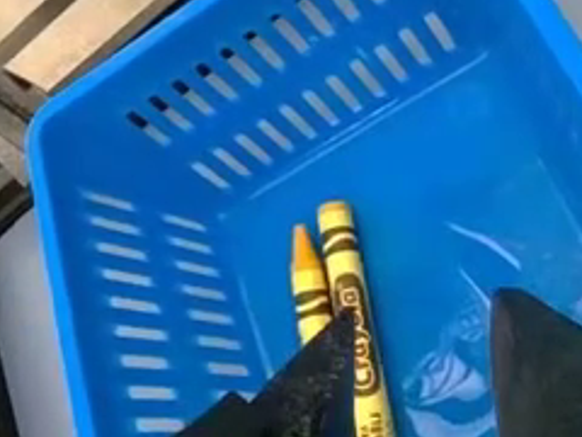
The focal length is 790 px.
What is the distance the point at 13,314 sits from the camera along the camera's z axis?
253 mm

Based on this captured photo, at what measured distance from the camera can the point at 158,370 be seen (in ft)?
0.576

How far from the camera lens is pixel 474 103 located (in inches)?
7.61

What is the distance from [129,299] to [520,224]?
9.1 cm

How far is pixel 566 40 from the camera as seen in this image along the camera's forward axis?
126mm

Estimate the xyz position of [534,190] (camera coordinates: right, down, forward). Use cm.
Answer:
(5.7, -0.7, 18.0)

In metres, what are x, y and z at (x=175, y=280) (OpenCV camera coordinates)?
(-0.028, 0.015, 0.197)

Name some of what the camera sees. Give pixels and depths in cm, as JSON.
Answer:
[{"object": "blue slotted plastic basket", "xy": [253, 64], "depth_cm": 18.5}]

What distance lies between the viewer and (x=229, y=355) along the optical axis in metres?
0.196

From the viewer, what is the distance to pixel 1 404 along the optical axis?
24.1 centimetres

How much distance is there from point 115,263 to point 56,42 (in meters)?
1.488

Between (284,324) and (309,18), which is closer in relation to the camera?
(309,18)

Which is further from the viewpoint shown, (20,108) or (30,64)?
(30,64)

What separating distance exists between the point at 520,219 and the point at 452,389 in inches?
1.65

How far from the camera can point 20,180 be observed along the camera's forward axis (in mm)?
239

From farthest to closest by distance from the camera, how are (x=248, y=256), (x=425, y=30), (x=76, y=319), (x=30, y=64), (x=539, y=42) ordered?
1. (x=30, y=64)
2. (x=248, y=256)
3. (x=425, y=30)
4. (x=76, y=319)
5. (x=539, y=42)

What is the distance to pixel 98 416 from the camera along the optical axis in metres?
0.155

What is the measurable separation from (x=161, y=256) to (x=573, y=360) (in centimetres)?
13.4
